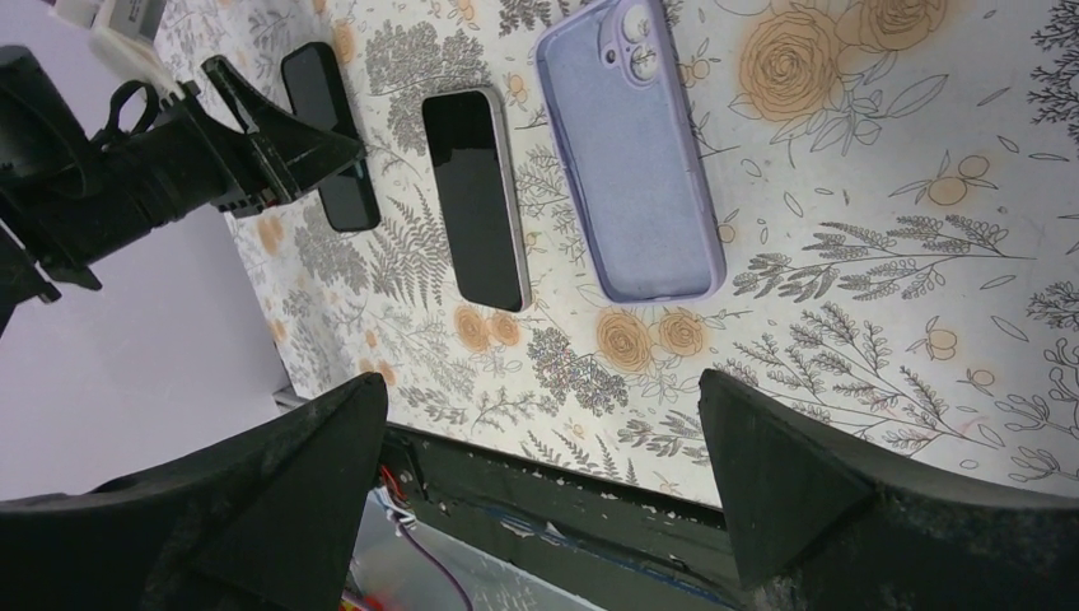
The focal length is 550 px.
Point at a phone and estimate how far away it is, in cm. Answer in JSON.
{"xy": [475, 197], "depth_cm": 36.7}
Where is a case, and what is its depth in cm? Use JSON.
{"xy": [630, 153], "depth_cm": 28.2}
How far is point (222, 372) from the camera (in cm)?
81.9
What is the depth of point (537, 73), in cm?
29.5
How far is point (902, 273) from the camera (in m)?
0.221
